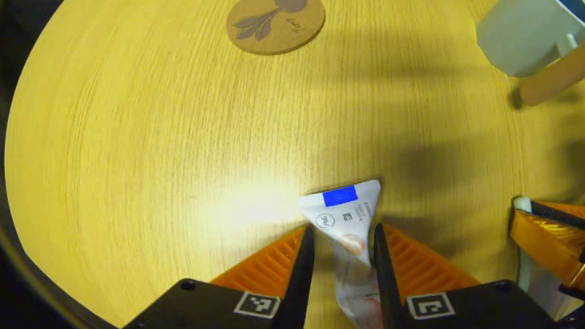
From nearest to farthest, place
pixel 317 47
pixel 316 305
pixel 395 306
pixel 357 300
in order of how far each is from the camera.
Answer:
pixel 395 306 → pixel 357 300 → pixel 316 305 → pixel 317 47

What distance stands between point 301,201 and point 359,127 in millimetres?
69

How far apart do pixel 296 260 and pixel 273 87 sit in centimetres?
12.7

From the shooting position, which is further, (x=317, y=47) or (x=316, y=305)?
(x=317, y=47)

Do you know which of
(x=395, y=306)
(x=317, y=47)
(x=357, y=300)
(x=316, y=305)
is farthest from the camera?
(x=317, y=47)

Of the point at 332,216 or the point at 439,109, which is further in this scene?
the point at 439,109

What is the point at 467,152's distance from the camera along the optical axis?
0.154m

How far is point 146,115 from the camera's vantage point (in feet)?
0.587

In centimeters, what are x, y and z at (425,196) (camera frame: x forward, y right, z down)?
(15.5, 8.7, 2.7)

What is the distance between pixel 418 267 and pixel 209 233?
0.131 meters

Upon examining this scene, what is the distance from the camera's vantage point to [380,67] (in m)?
0.168

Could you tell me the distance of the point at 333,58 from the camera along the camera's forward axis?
0.563 ft

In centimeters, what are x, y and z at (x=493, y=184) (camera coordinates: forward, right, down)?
(14.9, 14.6, 2.3)

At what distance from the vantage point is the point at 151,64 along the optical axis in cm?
18.5

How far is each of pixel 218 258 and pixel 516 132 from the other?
0.254 metres

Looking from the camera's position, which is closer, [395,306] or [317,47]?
[395,306]

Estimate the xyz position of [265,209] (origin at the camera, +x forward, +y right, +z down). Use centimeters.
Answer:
(16.4, -1.8, 3.3)

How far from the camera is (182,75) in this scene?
0.591 ft

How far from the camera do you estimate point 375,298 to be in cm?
13.0

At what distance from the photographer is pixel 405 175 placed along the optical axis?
0.518ft

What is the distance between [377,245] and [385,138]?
8.0 cm

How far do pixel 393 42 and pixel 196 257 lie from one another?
0.237m

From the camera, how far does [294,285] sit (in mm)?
95
